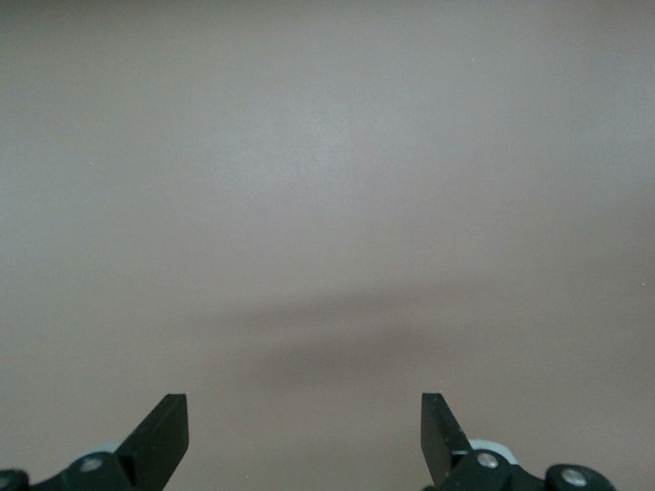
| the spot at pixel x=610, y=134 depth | 22.4 in |
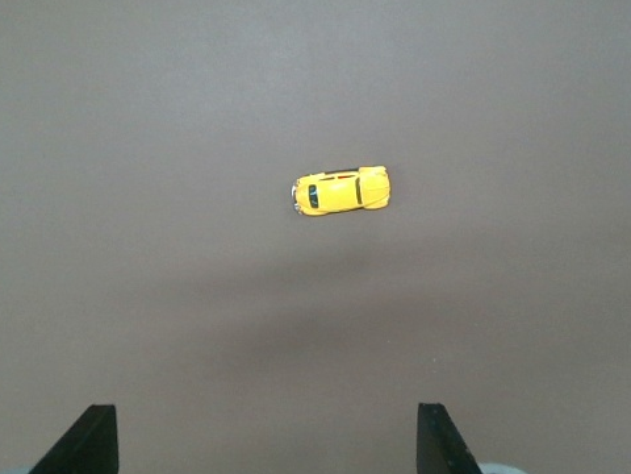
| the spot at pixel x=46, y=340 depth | 23.9 in |
